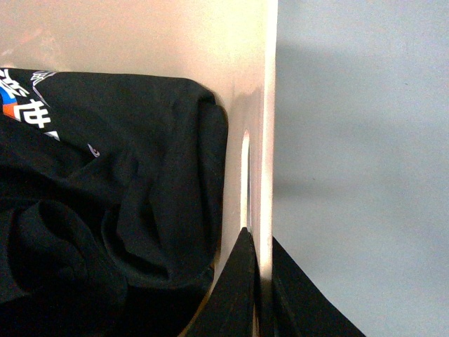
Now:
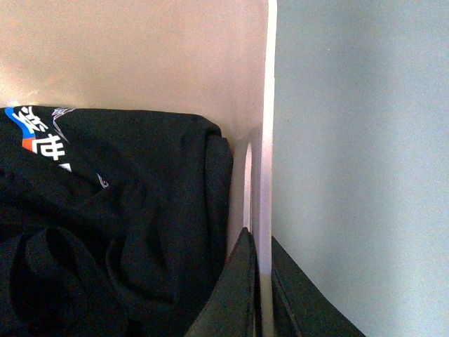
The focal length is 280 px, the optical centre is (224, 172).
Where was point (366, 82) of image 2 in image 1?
[393, 110]
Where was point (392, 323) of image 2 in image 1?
out of view
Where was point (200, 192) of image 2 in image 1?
moved
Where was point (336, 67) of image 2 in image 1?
[355, 89]
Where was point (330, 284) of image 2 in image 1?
out of view
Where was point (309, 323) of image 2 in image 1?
on the gripper
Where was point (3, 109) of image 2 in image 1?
out of view
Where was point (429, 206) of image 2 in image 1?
out of view
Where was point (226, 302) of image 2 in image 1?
on the gripper
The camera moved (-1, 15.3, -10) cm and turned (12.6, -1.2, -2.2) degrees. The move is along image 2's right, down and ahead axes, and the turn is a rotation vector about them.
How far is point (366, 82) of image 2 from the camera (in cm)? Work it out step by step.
In image 1: (393, 110)
Lens distortion: small
With the camera's turn undone = (393, 110) rotated by (-12.6, 1.2, 2.2) degrees = (398, 179)
Shift in y = 179 - 82 = 97 px
Pixels from centre = 179 - 172 = 7 px
Depth = (focal length · move down - pixels from centre · move ahead) / shift = (280 · 15.3 - 7 · (-10)) / 97 = (4284 - (-70)) / 97 = 4354 / 97 = 44.9 cm
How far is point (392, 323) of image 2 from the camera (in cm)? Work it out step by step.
In image 1: out of view, so can't triangulate
Depth ≈ 34.3 cm
